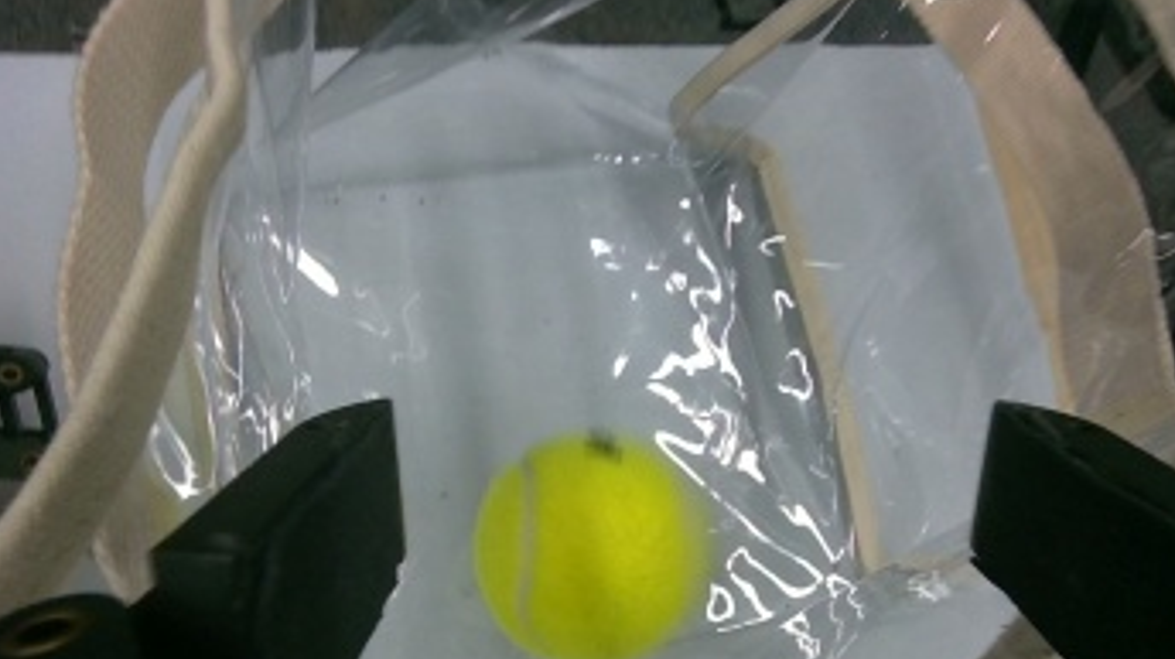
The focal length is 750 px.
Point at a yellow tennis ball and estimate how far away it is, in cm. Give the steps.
Pixel: (589, 544)
Edges: (476, 551), (708, 551)
Apparent span = 708 - 476 = 232 px
Physical span: about 9.2 cm
Distance = focal length * physical span / apparent span = 750 * 9.2 / 232 = 29.7 cm
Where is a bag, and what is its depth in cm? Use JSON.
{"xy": [469, 278], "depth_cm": 30.9}
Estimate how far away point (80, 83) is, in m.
0.13
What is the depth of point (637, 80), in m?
0.34
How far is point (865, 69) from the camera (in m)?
0.37
